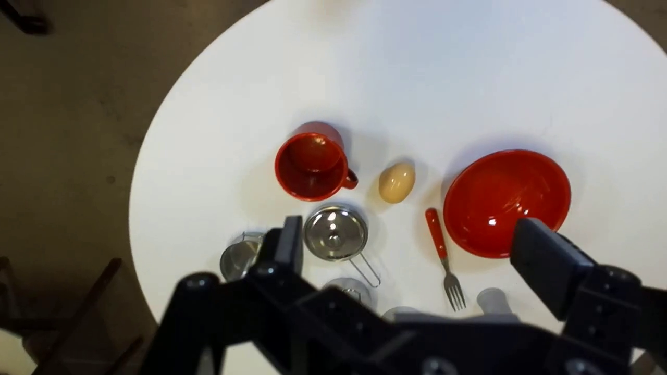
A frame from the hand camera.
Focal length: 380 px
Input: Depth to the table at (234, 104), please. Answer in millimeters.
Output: Maybe 536 millimeters.
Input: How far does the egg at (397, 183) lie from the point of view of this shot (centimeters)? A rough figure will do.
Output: It's 53 centimeters away.
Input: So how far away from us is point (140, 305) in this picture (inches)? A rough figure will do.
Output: About 73 inches from the camera.
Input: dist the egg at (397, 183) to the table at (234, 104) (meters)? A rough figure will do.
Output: I'd say 0.25 meters.
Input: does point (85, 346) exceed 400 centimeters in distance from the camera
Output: No
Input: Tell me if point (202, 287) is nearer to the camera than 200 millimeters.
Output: Yes
